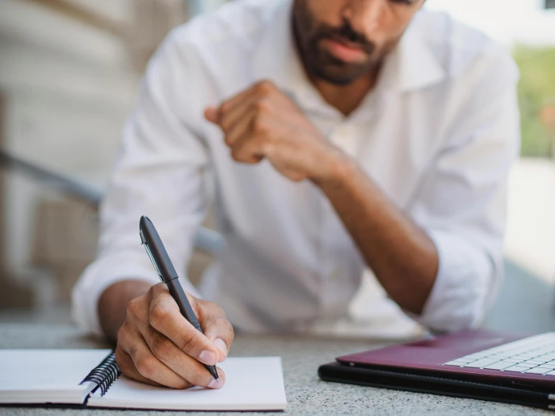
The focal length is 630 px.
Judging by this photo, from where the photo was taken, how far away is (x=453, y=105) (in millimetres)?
1308

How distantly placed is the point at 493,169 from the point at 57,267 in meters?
2.63

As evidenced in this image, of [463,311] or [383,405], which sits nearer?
[383,405]

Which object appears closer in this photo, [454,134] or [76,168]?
[454,134]

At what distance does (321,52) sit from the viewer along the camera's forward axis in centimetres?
120

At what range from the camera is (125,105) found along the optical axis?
3.21 metres

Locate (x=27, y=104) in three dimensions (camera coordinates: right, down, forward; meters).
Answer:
(-1.25, -0.52, 3.21)

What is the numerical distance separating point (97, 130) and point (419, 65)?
228 centimetres

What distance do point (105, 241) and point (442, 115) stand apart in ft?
2.36

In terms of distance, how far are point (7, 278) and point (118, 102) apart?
1.11m

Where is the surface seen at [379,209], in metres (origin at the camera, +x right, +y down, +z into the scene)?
(0.18, 0.00, 1.10)

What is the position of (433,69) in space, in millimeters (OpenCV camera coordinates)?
(323, -286, 1309)

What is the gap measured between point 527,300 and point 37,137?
2.96 meters

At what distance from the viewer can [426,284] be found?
1.12 meters

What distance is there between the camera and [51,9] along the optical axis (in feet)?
10.1

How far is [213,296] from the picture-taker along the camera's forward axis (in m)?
1.53

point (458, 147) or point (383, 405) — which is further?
point (458, 147)

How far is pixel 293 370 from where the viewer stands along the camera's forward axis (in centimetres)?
80

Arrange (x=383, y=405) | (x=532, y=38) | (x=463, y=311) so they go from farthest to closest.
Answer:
(x=532, y=38), (x=463, y=311), (x=383, y=405)

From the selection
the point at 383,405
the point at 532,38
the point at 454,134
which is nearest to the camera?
the point at 383,405

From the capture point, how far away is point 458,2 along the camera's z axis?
6.28 feet

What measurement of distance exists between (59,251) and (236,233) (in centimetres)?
213

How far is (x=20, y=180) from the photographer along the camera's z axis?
10.8 ft
